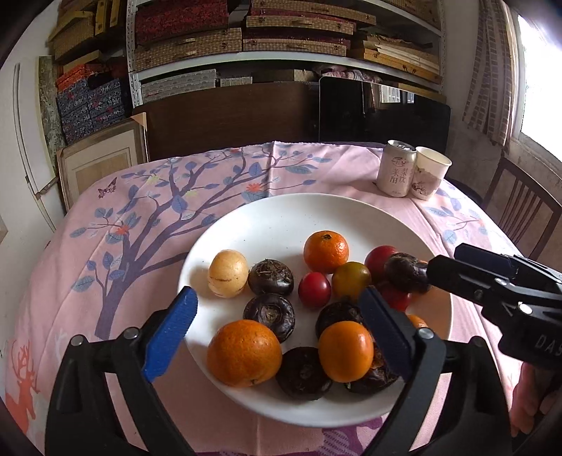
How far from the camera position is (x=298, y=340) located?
0.16 meters

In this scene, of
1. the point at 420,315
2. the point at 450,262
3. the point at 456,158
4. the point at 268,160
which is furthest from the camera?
the point at 456,158

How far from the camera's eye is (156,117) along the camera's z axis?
2.737ft

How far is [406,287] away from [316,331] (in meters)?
0.08

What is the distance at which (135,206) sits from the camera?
0.32 meters

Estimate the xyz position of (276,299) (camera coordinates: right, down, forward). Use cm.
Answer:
(-0.2, 5.3, 16.3)

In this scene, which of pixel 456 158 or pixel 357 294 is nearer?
pixel 357 294

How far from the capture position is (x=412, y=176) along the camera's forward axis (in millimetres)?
319

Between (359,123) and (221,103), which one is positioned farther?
(359,123)

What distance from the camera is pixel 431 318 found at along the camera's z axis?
149 millimetres

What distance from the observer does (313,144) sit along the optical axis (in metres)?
0.51

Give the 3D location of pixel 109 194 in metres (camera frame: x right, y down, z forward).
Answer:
(-0.365, -0.078, 0.357)

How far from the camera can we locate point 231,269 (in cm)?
17.1

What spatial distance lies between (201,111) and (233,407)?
1088 millimetres

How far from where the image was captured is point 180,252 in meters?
0.24

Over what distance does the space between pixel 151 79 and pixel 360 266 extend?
3.973 feet

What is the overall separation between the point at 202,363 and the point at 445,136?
1628mm
